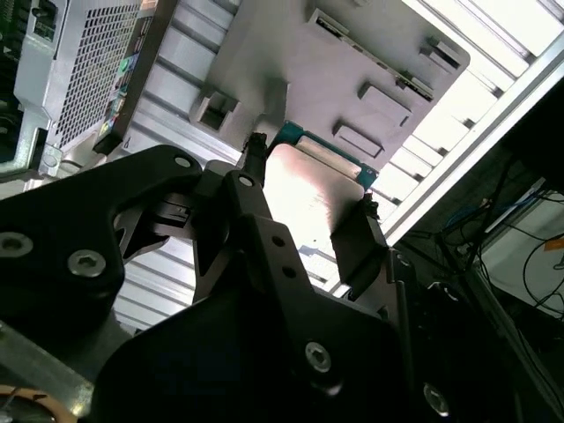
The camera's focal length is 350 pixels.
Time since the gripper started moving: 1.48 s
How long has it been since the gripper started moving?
1.48 s
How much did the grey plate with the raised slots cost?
I can't tell its price from the photo.
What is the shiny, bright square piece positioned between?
The two black gripper fingers
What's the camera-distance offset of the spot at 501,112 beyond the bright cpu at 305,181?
23.4 centimetres
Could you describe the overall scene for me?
A black robotic gripper with visible screws reaches over a ribbed metal work surface, with a shiny square piece between its fingers. A grey plate with raised holders and slots lies beyond it, and a metal-cased electronic device with a perforated panel sits at the upper left. Loose cables are visible in the darker area on the right.
